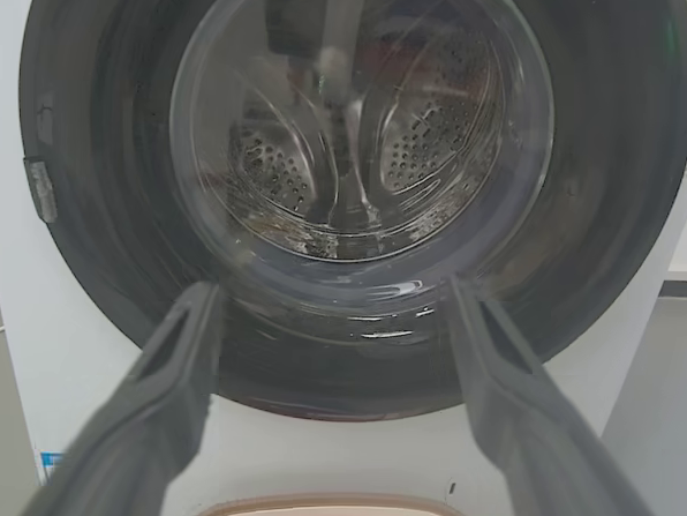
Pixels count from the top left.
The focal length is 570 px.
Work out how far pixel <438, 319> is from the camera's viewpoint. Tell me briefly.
Approximately 50.5 centimeters.

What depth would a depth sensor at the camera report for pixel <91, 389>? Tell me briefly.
Around 54.3 centimeters.

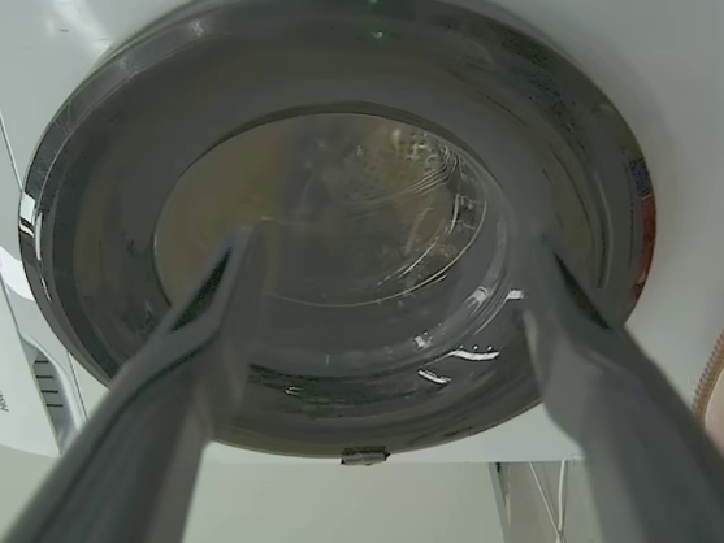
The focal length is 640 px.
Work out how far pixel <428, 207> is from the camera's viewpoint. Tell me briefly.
Approximately 57.4 centimeters.

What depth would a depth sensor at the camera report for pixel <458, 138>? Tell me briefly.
Around 45.4 centimeters.

